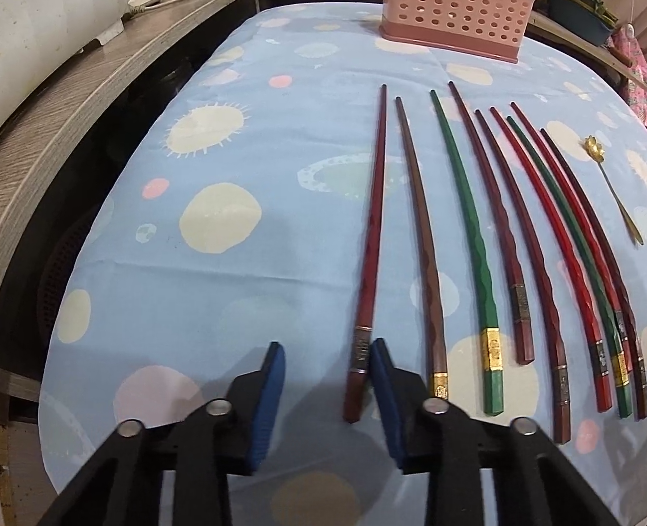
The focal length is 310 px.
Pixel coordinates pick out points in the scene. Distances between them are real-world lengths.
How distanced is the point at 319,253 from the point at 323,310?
2.9 cm

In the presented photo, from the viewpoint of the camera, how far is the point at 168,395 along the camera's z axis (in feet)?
0.379

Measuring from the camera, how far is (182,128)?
205mm

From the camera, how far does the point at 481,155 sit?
17.7 centimetres

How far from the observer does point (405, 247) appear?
0.149m

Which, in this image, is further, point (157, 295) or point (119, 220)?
point (119, 220)

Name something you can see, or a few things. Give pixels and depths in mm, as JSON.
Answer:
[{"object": "brown chopstick", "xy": [421, 255], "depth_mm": 146}, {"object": "green chopstick", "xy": [472, 244], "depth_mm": 148}, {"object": "bench", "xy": [135, 264], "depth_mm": 148}]

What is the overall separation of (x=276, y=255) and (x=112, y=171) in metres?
0.501

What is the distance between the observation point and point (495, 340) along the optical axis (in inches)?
4.77

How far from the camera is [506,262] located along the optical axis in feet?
0.466

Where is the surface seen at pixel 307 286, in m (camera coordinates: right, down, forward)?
(-0.008, 0.011, 0.141)

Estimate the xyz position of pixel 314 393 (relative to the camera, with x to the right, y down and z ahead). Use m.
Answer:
(-0.004, 0.053, 0.117)

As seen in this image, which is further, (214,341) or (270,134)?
(270,134)

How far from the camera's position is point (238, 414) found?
75 millimetres

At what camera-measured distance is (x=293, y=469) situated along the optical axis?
0.101m

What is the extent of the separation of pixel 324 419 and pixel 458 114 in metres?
0.228

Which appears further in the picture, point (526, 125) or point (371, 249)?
point (526, 125)

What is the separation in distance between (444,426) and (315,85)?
249 millimetres
